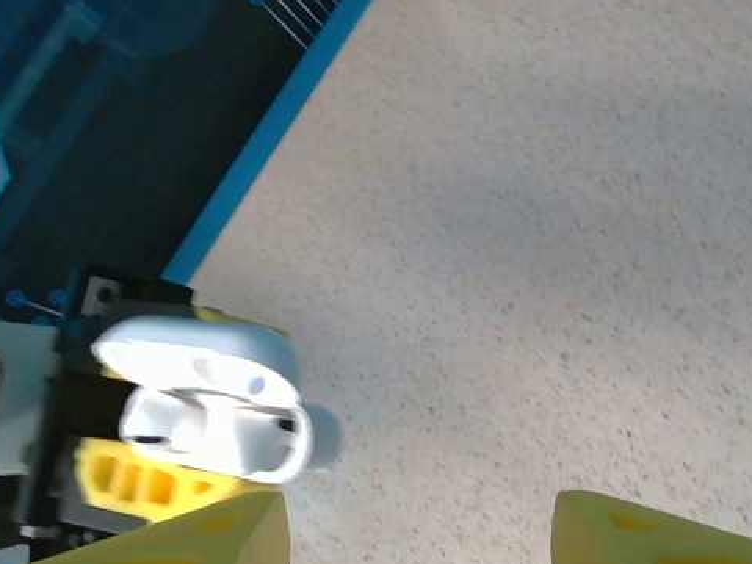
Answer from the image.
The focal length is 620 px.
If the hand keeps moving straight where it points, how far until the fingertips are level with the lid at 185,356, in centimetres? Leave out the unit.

6.1

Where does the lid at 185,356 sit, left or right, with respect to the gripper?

left

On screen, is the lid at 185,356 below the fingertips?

no

